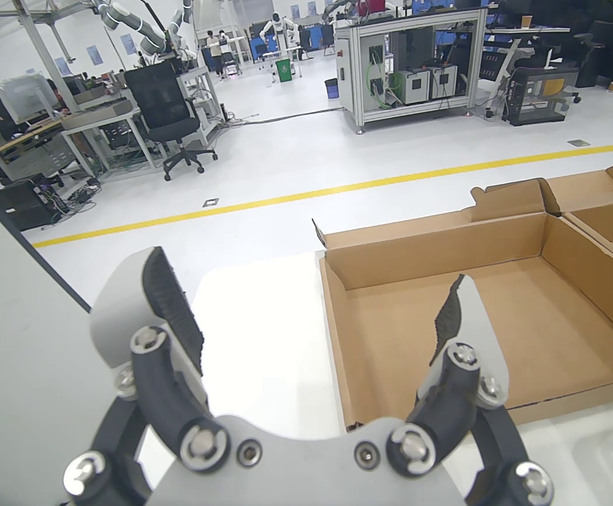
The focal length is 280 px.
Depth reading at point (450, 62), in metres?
Approx. 2.86 m
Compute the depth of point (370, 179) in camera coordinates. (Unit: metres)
Approx. 2.15 m
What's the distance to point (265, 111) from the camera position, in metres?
Approx. 4.20 m
